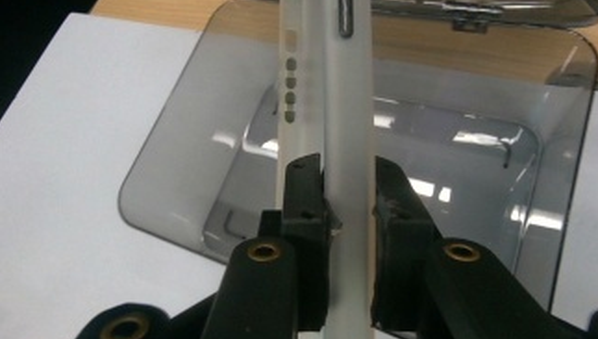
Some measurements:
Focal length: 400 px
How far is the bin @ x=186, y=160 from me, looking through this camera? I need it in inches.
11.2
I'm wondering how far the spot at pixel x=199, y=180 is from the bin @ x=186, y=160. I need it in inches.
1.0
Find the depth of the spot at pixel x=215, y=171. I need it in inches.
12.7
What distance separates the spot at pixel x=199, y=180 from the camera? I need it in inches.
11.9
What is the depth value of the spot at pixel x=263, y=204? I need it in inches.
12.6
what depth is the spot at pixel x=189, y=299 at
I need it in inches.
12.1
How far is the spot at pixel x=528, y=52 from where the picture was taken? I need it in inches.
9.3
